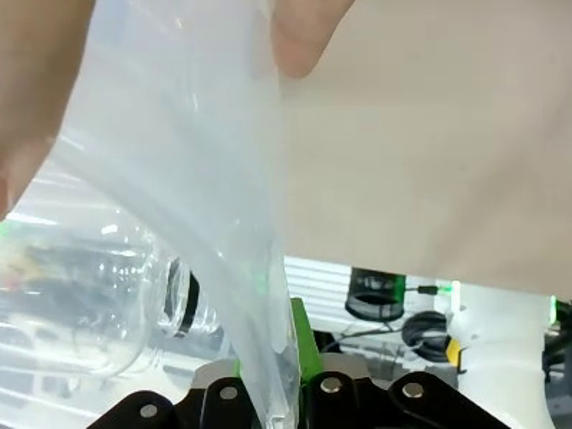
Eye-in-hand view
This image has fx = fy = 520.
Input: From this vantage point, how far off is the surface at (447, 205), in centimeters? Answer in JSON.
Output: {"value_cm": 41.1}
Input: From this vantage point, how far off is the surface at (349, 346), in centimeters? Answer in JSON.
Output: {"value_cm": 102.5}
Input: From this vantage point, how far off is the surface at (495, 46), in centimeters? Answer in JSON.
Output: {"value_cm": 28.3}
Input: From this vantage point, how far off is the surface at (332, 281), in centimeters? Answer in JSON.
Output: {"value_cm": 84.5}
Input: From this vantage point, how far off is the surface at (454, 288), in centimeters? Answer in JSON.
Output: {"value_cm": 67.4}
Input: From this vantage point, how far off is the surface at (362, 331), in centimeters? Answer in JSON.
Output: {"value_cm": 96.2}
